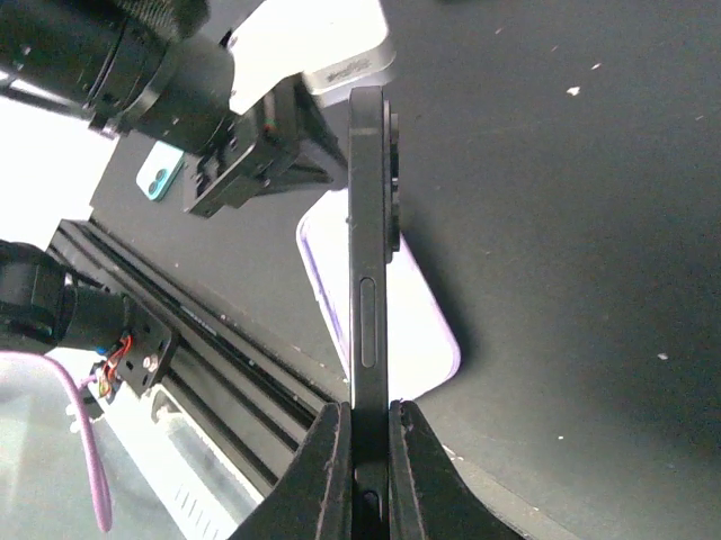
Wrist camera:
<question>How far does the camera sit from the surface at x=380, y=466?
Options: 5.4 centimeters | 2.2 centimeters | 8.3 centimeters | 3.5 centimeters</question>
<answer>8.3 centimeters</answer>
<question>How far does the camera sit from the surface at x=653, y=117?
Options: 16.3 centimeters | 11.5 centimeters | 33.0 centimeters | 23.2 centimeters</question>
<answer>23.2 centimeters</answer>
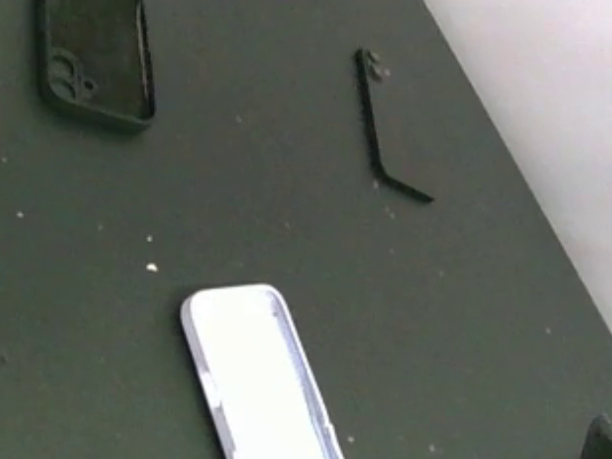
<question>How far does the camera sit from the surface at x=452, y=274?
Options: 63.7 centimeters | 37.9 centimeters | 22.6 centimeters</question>
<answer>63.7 centimeters</answer>
<question>How far does the camera sit from the surface at x=38, y=246?
Options: 125.7 centimeters | 69.0 centimeters | 37.9 centimeters | 20.8 centimeters</question>
<answer>37.9 centimeters</answer>
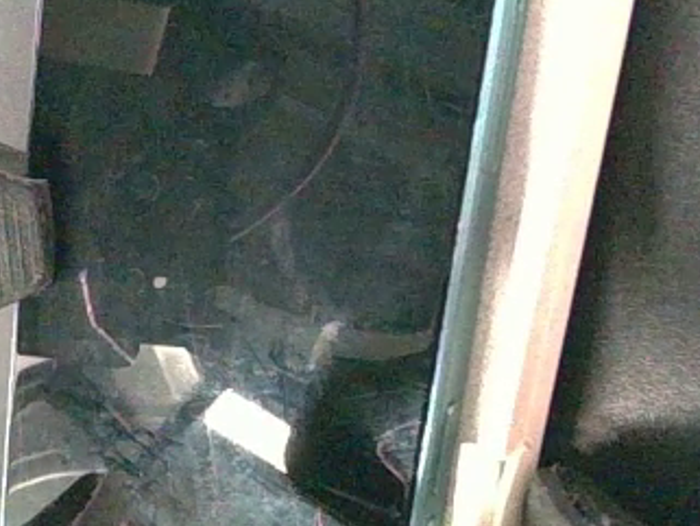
<question>How far does the camera sit from the surface at x=68, y=70?
Options: 49.2 centimeters | 26.2 centimeters | 13.9 centimeters</question>
<answer>13.9 centimeters</answer>
<question>How far does the camera sit from the surface at x=520, y=391?
Options: 9.7 centimeters | 37.0 centimeters | 18.9 centimeters | 4.9 centimeters</question>
<answer>9.7 centimeters</answer>
